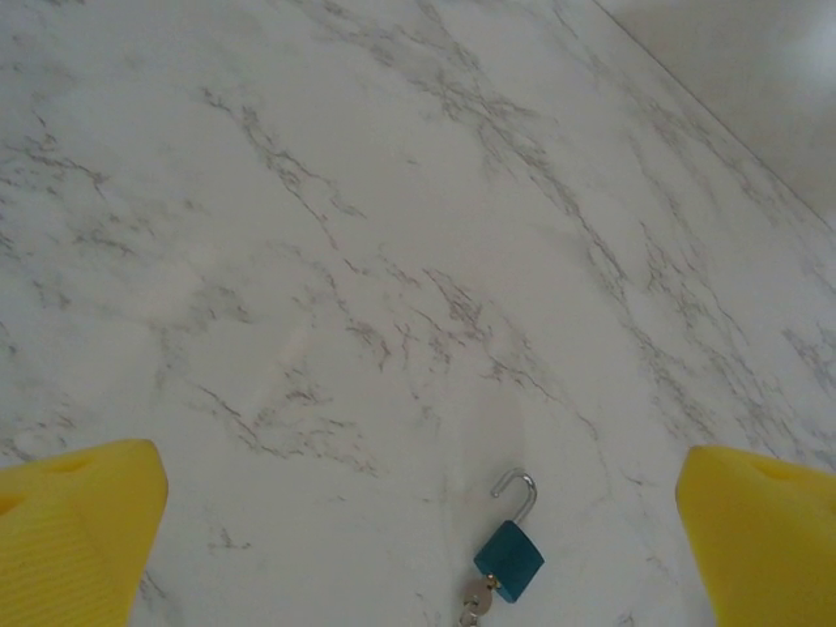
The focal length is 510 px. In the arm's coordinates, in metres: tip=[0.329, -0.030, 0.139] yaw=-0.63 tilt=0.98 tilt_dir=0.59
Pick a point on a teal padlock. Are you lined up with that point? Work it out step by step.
Teal padlock: pixel (510, 559)
Spot straight below the gripper: (273, 492)
Offset right in the picture ≈ 0.105 m
Offset up in the picture ≈ -0.025 m
Picture right, in the arm's axes = (cos(yaw), sin(yaw)) = (cos(-0.63), sin(-0.63)) = (0.808, -0.589)
Picture up, in the arm's axes = (-sin(yaw), cos(yaw)) = (0.589, 0.808)
Move = offset right × picture right + offset up × picture up = 0.105 × (0.808, -0.589) + (-0.025) × (0.589, 0.808) = (0.070, -0.082) m
Target = tip + move = (0.329, -0.030) + (0.070, -0.082) = (0.399, -0.112) m
Distance to move = √(0.070² + (-0.082)²) = 0.108 m
Lined up (within 0.02 m)? 0.108 ≥ 0.02, so no
